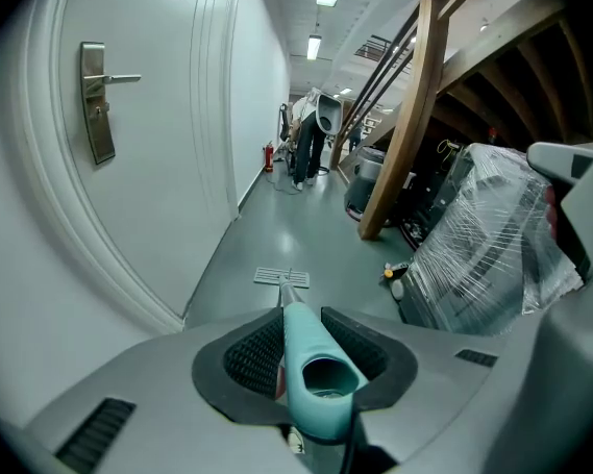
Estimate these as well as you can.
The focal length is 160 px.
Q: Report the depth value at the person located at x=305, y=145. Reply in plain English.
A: Approximately 6.4 feet.
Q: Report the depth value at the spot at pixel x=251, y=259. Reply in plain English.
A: Approximately 4.2 feet.
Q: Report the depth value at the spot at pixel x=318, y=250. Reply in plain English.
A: Approximately 4.7 feet.
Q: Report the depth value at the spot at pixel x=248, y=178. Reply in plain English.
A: Approximately 6.6 feet.
